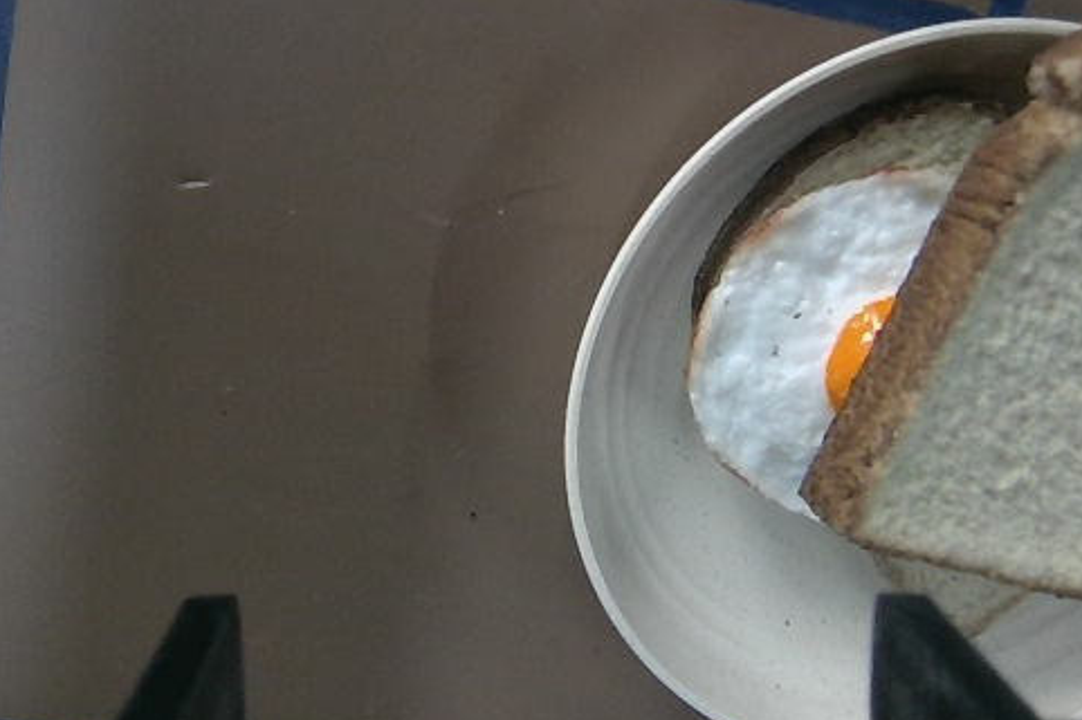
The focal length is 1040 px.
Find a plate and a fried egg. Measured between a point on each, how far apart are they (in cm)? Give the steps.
Plate: at (741, 600), depth ≈ 28.6 cm
Fried egg: at (798, 303), depth ≈ 24.7 cm
Offset in the image plane ≈ 8.4 cm
Depth offset = 28.6 - 24.7 = 3.9 cm
Straight-line distance = √(offset in the image plane² + depth offset²) = √(8.4² + 3.9²) = 9.3 cm
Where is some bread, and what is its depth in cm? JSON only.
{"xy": [1002, 447], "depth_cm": 23.7}
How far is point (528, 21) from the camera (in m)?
0.250
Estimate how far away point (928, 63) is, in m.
0.238
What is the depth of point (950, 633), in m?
0.131
